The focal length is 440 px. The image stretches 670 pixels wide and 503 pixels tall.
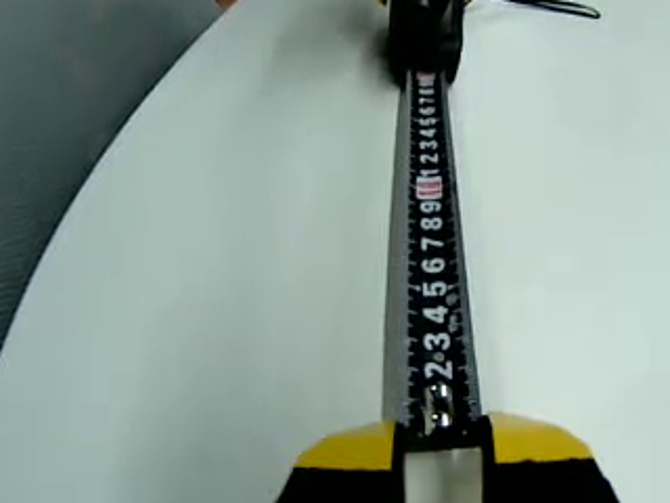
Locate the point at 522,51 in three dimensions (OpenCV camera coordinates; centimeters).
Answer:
(12.7, -14.4, 27.1)

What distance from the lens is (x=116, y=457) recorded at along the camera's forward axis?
144 mm

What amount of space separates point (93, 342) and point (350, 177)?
0.480 ft

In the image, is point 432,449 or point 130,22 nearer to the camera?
point 432,449

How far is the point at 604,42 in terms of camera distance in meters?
0.271

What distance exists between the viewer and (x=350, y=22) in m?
0.333

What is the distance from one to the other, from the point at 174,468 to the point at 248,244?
0.329 feet

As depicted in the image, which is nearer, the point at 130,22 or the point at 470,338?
the point at 470,338

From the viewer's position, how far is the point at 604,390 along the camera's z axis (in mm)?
125

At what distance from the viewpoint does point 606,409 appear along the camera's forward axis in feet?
0.396

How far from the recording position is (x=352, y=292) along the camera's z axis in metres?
0.171

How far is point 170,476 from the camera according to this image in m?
0.137

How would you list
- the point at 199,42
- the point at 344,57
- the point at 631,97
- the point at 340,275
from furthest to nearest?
the point at 199,42, the point at 344,57, the point at 631,97, the point at 340,275

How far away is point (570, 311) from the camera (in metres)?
0.147

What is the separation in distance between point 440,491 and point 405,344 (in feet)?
0.161

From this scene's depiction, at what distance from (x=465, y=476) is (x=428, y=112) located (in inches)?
6.66

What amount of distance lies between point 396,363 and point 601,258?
0.097 meters

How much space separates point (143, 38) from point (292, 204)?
0.852 ft

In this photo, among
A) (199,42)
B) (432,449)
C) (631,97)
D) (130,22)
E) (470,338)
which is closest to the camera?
(432,449)

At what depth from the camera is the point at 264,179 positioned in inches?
8.74

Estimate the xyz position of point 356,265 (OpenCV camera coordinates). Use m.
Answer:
(0.009, 0.005, 0.179)

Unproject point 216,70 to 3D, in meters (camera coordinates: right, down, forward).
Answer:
(-0.098, -0.135, 0.315)

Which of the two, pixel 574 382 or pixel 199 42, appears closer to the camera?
pixel 574 382
